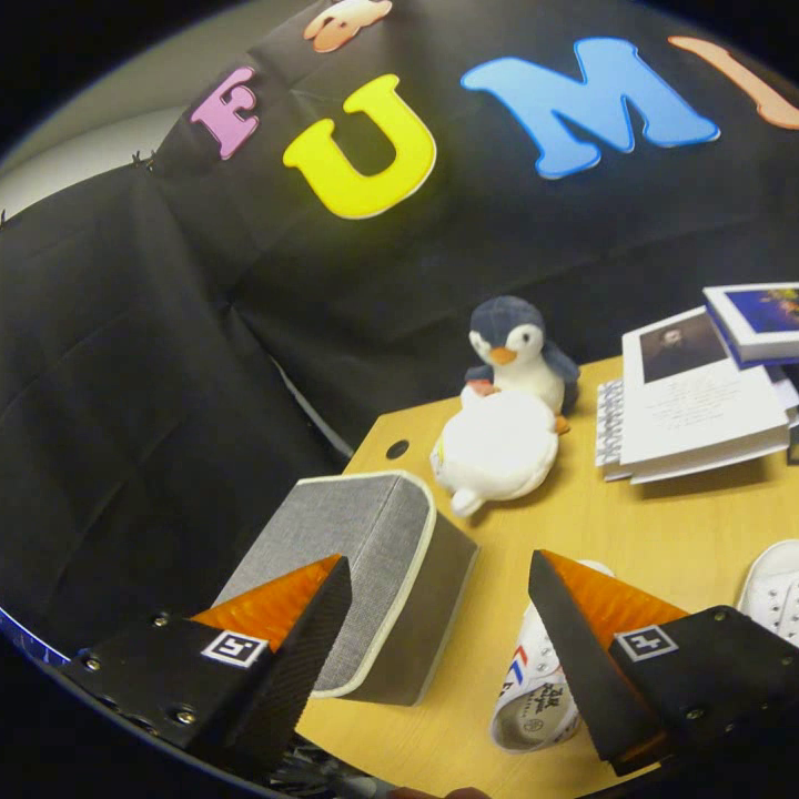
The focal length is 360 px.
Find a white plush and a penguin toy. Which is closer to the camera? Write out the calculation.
White plush: pixel (497, 445), depth: about 43.2 cm
Penguin toy: pixel (526, 367), depth: about 49.1 cm
Depths: 43.2 < 49.1
Closer: white plush
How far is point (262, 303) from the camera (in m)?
0.923
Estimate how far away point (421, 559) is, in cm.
30.0
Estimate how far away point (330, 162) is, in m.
0.559
